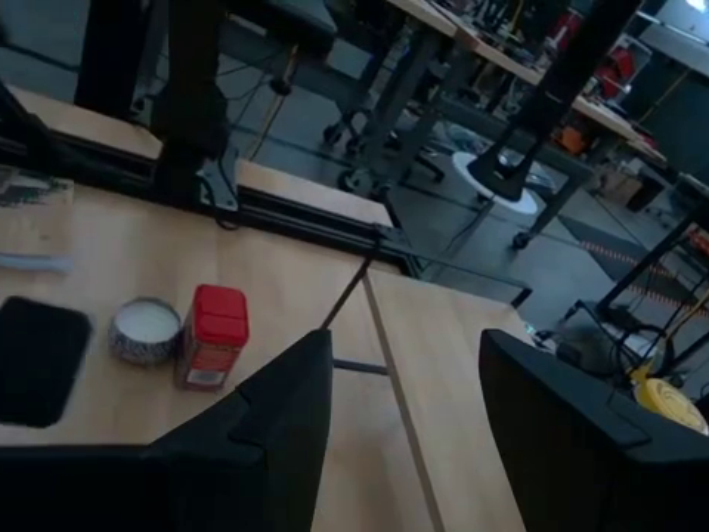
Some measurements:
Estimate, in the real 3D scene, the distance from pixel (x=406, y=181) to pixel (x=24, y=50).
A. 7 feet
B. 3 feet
A
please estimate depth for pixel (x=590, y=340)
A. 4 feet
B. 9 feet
B
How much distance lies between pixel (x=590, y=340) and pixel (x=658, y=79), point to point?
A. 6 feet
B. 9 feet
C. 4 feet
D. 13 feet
D
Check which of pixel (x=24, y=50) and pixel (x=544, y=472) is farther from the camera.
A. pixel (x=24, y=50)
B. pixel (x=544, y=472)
A
